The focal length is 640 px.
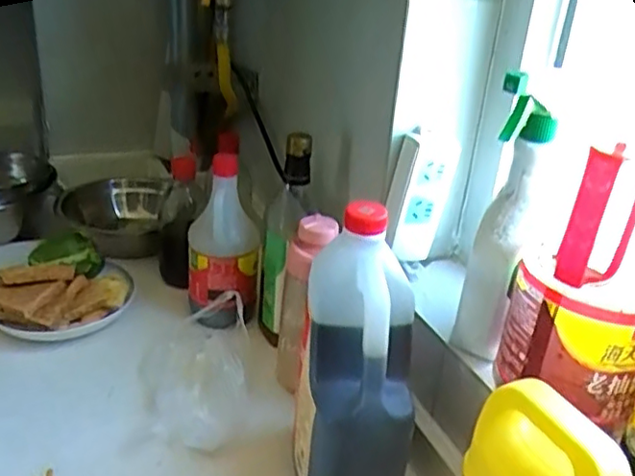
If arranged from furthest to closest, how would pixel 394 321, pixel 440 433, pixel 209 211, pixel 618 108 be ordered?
pixel 209 211, pixel 618 108, pixel 440 433, pixel 394 321

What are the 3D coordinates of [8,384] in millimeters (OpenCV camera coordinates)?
(-382, 181, 792)

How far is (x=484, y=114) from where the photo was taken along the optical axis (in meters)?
0.69

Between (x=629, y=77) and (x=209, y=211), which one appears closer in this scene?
(x=629, y=77)

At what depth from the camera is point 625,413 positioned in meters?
0.47

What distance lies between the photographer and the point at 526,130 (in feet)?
1.69

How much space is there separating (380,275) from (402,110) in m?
0.21

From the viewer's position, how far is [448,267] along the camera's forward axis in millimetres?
758

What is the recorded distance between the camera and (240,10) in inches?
42.14

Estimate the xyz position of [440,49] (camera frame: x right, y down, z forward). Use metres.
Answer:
(0.122, -0.187, 0.636)

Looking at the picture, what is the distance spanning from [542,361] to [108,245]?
799mm

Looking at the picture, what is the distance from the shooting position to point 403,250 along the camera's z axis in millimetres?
682

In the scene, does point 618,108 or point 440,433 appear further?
point 618,108

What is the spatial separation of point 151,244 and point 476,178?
1.940 feet

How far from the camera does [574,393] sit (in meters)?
0.46

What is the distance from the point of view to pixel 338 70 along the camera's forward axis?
878 millimetres

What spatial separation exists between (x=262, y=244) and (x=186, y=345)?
0.16 meters

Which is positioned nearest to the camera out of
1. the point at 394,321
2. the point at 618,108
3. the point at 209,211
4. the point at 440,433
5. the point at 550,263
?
the point at 550,263

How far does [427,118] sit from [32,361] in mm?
555

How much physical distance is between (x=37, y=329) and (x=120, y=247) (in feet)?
1.10

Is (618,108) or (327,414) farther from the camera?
(618,108)

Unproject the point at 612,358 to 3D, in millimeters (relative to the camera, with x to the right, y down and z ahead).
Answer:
(204, 83, 443)

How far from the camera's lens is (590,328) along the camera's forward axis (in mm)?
440
